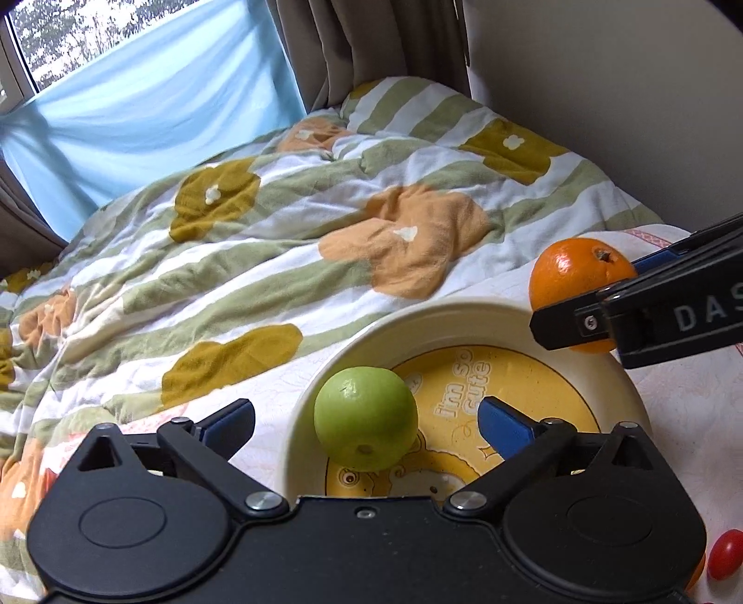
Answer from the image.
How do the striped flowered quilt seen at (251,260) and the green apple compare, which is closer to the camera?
the green apple
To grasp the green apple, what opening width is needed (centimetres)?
around 4.9 cm
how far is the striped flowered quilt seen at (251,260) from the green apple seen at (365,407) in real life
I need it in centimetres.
around 51.7 cm
